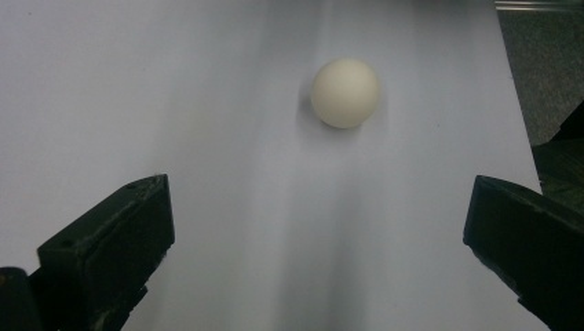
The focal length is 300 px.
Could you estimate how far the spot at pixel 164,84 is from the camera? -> Approx. 21.4 centimetres.
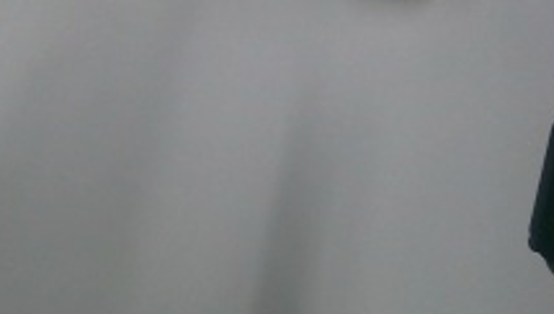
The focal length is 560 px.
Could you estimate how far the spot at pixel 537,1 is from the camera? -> Approx. 23.9 centimetres.
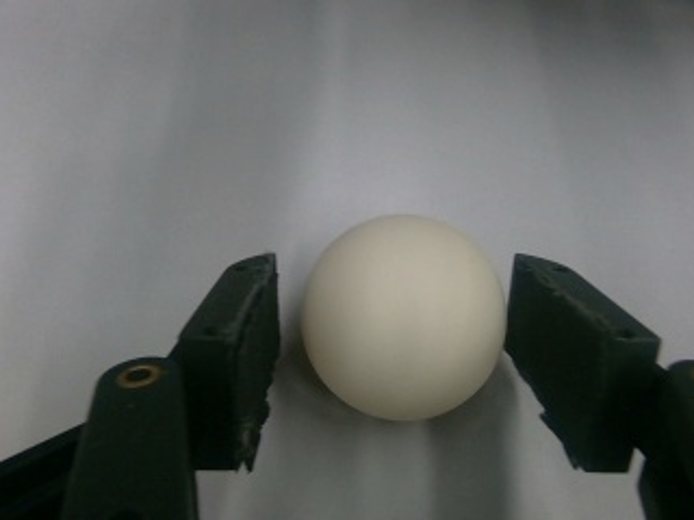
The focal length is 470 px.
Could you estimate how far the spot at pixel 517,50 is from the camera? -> Approx. 14.9 centimetres.
